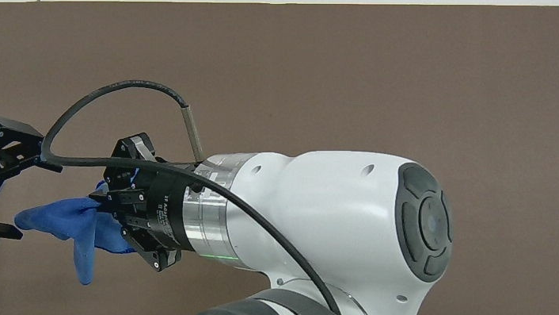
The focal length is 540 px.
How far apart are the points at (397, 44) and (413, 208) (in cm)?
66.7
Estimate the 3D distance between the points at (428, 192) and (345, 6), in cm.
67.4
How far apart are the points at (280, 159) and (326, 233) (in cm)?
7.8
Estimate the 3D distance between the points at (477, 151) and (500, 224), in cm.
12.3
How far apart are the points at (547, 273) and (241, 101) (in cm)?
55.6
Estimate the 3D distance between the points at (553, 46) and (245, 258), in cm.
77.2
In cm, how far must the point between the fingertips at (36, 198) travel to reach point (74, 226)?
12.0
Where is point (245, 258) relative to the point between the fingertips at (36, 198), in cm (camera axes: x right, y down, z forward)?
24.2, 5.6, -22.6
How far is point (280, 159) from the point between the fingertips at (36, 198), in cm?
35.3
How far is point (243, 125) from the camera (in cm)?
87.8
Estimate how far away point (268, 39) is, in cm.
89.2
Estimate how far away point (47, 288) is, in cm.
84.5
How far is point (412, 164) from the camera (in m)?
0.32
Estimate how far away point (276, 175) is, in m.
0.35
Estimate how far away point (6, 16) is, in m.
0.89
